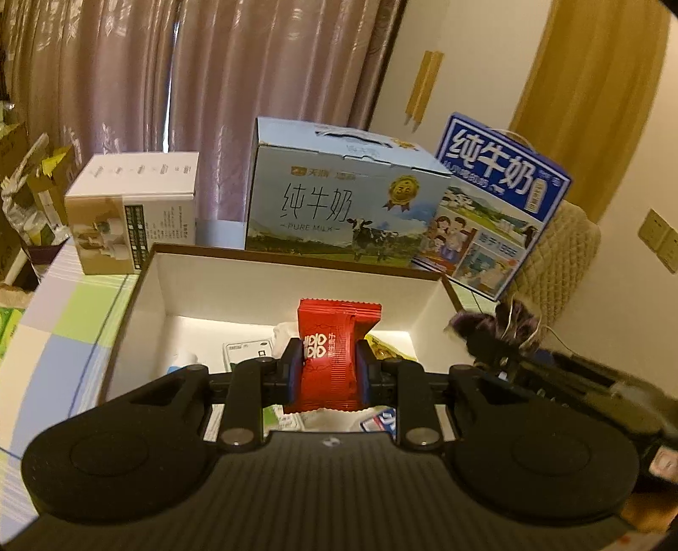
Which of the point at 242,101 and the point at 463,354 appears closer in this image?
the point at 463,354

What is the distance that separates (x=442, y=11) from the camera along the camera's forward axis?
2.161 ft

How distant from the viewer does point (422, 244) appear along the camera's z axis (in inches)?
22.10

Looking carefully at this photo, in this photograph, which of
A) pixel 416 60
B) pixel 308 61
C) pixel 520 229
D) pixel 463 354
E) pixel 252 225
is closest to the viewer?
pixel 463 354

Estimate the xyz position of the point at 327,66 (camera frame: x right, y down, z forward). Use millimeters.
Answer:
(-21, -812, 1069)

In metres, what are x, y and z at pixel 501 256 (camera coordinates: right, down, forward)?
(0.301, -0.025, 0.510)

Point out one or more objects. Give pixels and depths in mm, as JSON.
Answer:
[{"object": "open white box", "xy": [237, 279], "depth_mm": 338}, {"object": "red candy packet", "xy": [333, 354], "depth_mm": 141}, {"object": "dark blue milk carton", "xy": [495, 203], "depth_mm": 467}, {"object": "curtain", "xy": [211, 85], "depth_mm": 1040}, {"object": "light blue milk carton", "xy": [339, 198], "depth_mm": 407}, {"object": "small white carton", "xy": [135, 211], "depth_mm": 332}]

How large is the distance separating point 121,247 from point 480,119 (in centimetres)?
70.7

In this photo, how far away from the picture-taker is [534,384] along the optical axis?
0.128m

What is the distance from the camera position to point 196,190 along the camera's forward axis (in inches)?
14.64

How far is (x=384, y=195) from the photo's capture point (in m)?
0.420

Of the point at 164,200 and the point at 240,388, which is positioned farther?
the point at 164,200

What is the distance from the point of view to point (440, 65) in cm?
69.8

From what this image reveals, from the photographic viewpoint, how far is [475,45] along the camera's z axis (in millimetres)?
553

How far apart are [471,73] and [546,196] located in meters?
0.377

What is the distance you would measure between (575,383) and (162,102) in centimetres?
139.5

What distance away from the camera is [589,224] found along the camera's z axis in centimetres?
64.8

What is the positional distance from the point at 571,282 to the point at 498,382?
3.076ft
